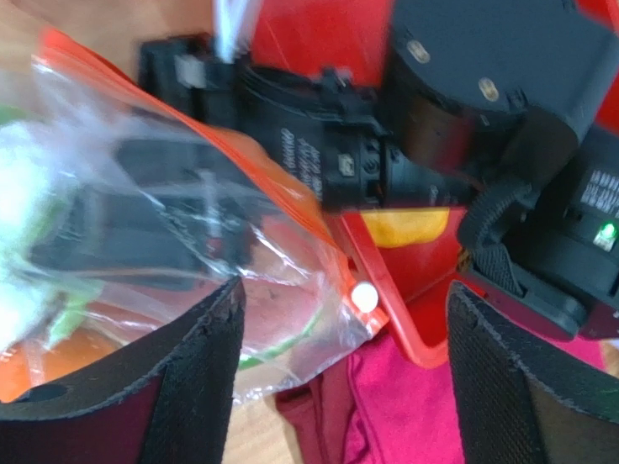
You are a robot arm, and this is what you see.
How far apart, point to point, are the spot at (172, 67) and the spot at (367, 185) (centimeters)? 8.7
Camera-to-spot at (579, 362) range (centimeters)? 9.2
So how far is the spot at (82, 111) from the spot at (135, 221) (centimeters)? 4.7
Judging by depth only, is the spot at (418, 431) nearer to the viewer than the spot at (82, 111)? no
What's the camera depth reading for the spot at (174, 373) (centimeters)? 9.1
